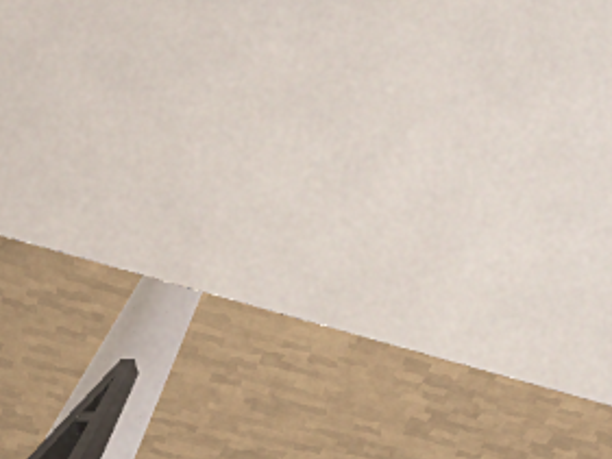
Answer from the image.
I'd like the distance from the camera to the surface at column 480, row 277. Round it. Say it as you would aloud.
Forty-six centimetres.
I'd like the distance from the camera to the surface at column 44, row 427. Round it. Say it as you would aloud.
One hundred sixty-three centimetres.
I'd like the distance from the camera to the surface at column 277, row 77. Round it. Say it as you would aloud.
Forty-one centimetres.
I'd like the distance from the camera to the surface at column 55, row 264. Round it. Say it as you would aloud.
One hundred forty-two centimetres.
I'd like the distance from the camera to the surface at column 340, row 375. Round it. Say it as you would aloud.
One hundred fifty-one centimetres.
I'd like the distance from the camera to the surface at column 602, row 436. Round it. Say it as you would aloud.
One hundred fifty-five centimetres.
